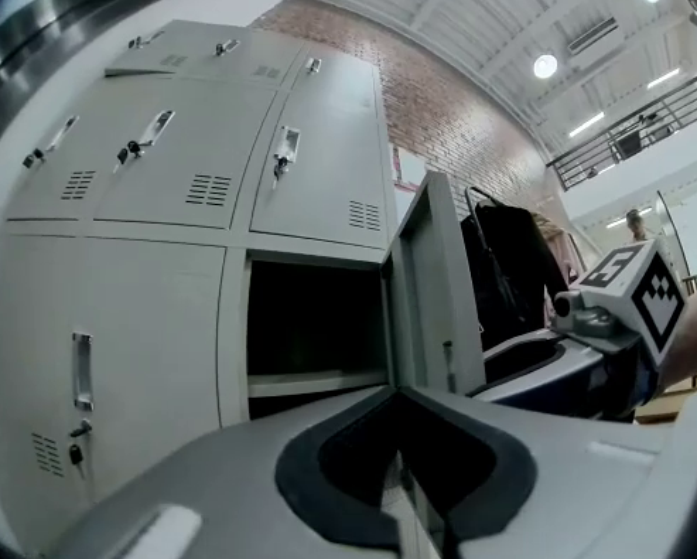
Find the depth of the spot at (484, 340). Give it in cm. Number only.
68.5
Distance from the spot at (400, 104) to the spot at (416, 143) (cm)? Number only.
44.5
From this vantage point, how far off is the spot at (348, 222) (cm)? Number only.
41.5
distance the spot at (581, 269) and the spot at (566, 375)
Give it in cm. Number only.
157.5
Does the spot at (581, 269) or the spot at (400, 104) sit farther from the camera?
spot at (400, 104)
